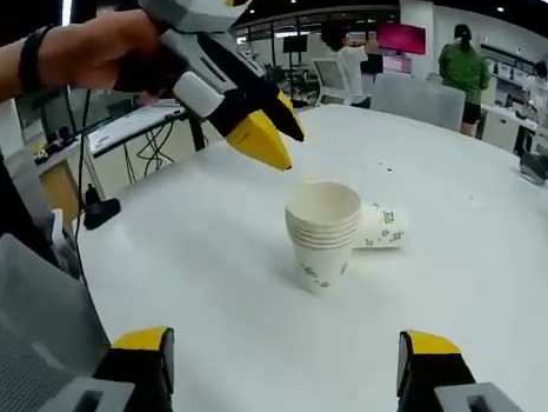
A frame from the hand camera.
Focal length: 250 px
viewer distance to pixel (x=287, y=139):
28.9 inches
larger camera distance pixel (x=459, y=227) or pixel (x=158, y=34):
Pixel (x=459, y=227)
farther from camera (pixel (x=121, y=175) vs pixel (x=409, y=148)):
Pixel (x=121, y=175)
